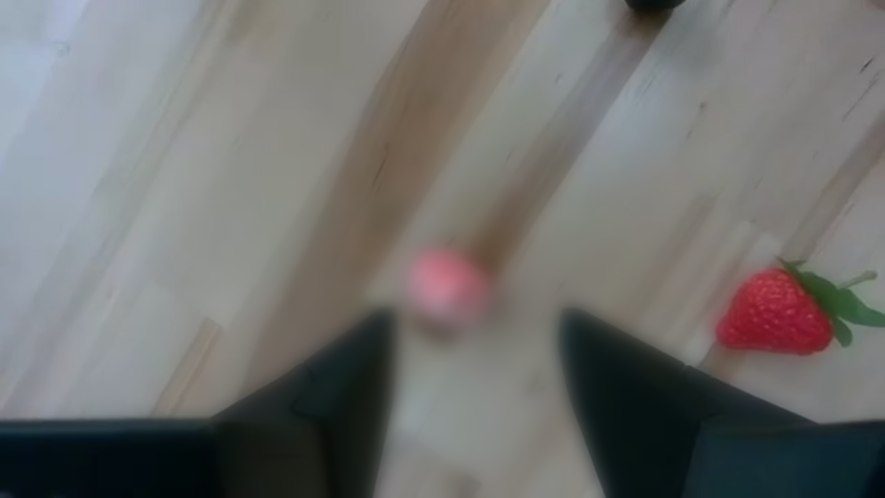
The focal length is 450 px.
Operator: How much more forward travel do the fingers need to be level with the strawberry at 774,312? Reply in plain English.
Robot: Around 4.4 cm to go.
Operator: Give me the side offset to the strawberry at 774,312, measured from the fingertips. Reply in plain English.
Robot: For the strawberry at 774,312: 10.6 cm right.
